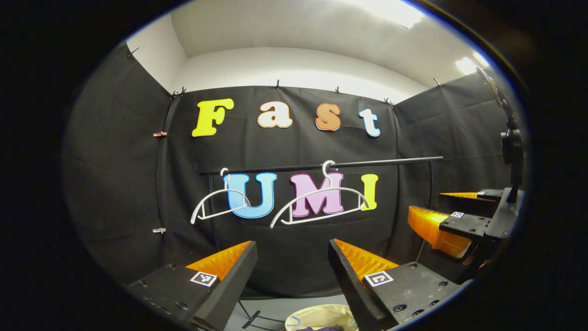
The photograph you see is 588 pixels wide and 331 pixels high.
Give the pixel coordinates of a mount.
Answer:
(512,141)

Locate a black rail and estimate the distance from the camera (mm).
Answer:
(351, 164), 457 mm

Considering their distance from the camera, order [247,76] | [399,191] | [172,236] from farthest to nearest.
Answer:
1. [247,76]
2. [399,191]
3. [172,236]

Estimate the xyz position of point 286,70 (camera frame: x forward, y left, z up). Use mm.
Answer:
(1324, 71, 1104)

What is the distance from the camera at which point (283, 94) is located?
1.06 m

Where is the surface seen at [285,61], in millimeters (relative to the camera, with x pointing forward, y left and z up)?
(1374, 93, 1319)

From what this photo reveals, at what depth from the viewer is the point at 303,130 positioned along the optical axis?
102.6 cm

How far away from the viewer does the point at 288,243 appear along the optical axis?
34.41 inches

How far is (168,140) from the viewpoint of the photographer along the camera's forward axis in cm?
82.4

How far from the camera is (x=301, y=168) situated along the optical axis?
0.49m

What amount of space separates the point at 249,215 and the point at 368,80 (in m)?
1.97

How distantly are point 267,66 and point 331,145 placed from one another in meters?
1.19

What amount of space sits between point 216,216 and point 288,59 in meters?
1.88

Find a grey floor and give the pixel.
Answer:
(273,304)

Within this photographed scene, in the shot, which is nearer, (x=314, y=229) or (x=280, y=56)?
(x=314, y=229)

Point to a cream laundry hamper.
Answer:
(318, 313)

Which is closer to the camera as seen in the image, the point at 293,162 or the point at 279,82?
the point at 293,162

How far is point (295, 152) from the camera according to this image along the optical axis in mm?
1000

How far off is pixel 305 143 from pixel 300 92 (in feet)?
1.61

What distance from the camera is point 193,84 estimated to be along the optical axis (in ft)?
3.67

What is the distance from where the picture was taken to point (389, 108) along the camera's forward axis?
1208 millimetres
